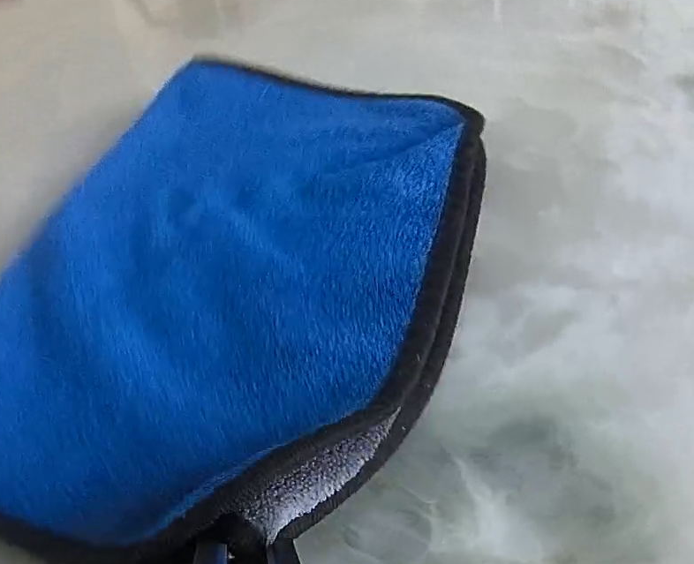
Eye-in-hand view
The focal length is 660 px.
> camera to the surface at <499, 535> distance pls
Maybe 6.9 in.
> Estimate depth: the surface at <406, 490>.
Approximately 7.4 in.
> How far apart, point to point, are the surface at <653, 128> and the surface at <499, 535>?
About 10.8 in.
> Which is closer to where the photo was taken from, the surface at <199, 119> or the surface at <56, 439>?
The nearer one is the surface at <56, 439>.
